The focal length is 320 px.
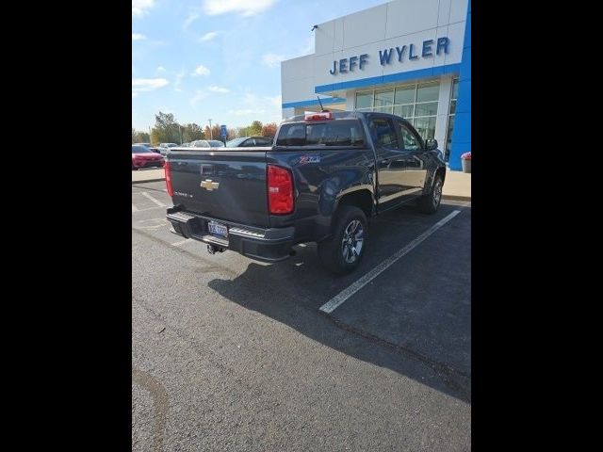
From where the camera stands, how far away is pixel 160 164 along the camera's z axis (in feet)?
65.3

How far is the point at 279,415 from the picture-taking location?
2033mm

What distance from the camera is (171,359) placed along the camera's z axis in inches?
102

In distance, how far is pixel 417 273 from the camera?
13.4 ft

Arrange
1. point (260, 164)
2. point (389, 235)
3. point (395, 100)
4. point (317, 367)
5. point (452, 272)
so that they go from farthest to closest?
point (395, 100), point (389, 235), point (452, 272), point (260, 164), point (317, 367)

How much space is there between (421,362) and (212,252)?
2.52 metres

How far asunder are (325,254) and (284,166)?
4.15 feet

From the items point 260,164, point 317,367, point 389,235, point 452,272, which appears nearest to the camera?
point 317,367

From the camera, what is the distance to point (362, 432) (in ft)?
6.25

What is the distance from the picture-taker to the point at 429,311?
323cm

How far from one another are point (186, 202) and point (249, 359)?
2161mm

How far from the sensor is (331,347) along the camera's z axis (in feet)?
8.87

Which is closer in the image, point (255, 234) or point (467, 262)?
point (255, 234)

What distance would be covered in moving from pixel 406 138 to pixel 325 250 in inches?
115

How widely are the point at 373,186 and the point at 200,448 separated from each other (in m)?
3.42

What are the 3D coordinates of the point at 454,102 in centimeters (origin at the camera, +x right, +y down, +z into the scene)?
(758, -614, 1602)

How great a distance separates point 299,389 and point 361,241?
2300 mm

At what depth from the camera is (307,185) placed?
3.23 m

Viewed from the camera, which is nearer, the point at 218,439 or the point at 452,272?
the point at 218,439

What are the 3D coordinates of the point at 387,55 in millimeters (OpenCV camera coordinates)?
(4504, -8933, 16891)

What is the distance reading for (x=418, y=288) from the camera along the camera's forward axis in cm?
369

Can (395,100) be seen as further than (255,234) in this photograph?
Yes

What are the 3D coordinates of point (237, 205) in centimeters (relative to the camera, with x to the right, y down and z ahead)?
(-66, -21, 334)
